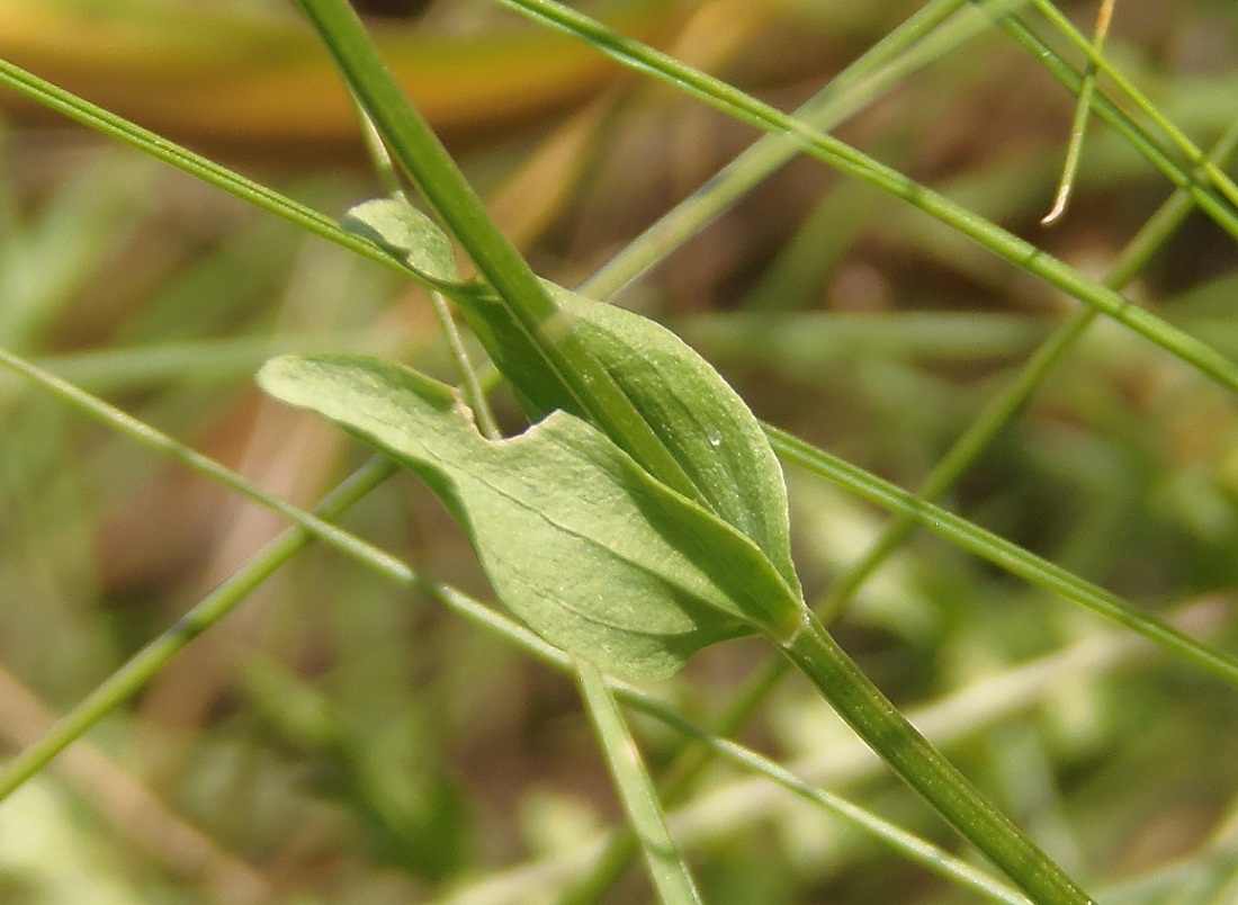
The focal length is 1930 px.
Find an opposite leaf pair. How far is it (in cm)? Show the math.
Location: (579, 480)
Endpoints: (351, 226), (797, 628)
Span in pixels = sqrt((797 - 351)**2 + (628 - 226)**2) = 600 px
Physical span ~ 2.7 cm
Distance = focal length * physical span / span in pixels = 1930 * 2.7 / 600 = 8.7 cm
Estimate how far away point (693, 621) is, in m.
0.090
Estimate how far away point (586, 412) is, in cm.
8.6
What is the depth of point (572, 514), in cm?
8.6
